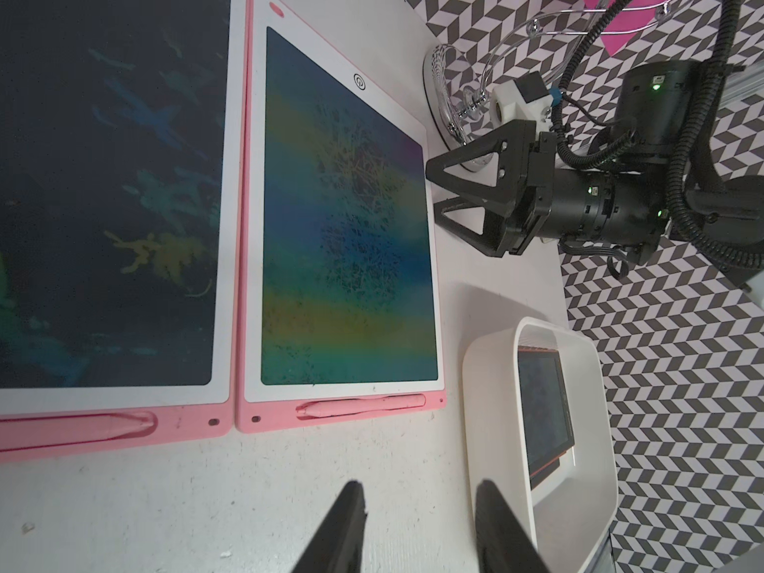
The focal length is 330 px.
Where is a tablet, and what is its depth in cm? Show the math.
Position in the image: (342, 295)
Opposite edges: (328, 43), (342, 398)
Size in pixels = sqrt((342 - 328)^2 + (398 - 43)^2) = 355 px
Actual size ≈ 27.5 cm
Distance from the camera = focal length * actual size / size in pixels = 330 * 27.5 / 355 = 25.6 cm
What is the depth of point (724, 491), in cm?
59.3
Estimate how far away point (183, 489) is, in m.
0.159
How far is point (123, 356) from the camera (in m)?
0.147
